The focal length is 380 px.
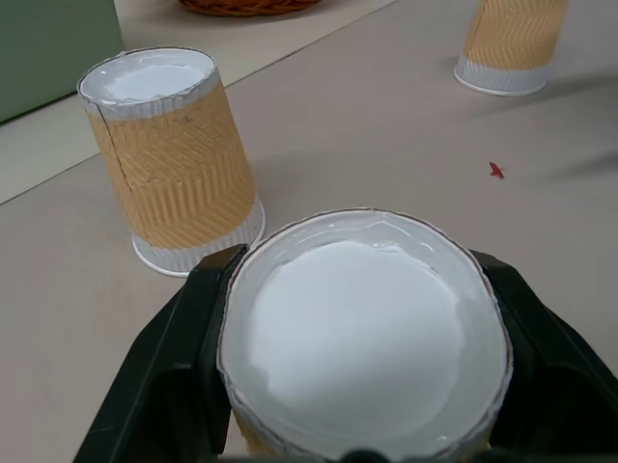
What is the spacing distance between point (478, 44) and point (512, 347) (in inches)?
11.08

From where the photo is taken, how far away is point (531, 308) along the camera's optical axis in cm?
6.6

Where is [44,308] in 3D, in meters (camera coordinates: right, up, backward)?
(-0.119, -0.034, -0.171)

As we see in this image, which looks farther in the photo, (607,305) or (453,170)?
(453,170)

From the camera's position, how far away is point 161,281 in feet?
0.584

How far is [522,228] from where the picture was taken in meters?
0.188

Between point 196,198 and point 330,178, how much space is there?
0.088 metres

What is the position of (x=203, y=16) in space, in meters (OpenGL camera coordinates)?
(-0.119, 0.246, -0.429)

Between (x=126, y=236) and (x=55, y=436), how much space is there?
97 millimetres

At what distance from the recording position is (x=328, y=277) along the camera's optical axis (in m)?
0.070

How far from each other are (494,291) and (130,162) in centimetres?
13.1

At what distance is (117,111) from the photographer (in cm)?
13.4

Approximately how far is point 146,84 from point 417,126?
17.7 centimetres

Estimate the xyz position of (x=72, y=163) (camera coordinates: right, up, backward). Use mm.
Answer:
(-153, 46, -246)

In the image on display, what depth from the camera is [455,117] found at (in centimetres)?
26.4

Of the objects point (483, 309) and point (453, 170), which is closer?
point (483, 309)

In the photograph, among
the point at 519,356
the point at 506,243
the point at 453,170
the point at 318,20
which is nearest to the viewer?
the point at 519,356

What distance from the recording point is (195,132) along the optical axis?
147mm

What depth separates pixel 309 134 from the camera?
0.255m

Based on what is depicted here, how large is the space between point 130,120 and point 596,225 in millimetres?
215

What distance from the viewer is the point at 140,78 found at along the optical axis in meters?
0.147

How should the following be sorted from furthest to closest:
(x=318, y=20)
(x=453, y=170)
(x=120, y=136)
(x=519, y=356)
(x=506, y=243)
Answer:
1. (x=318, y=20)
2. (x=453, y=170)
3. (x=506, y=243)
4. (x=120, y=136)
5. (x=519, y=356)

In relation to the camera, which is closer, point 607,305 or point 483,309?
point 483,309
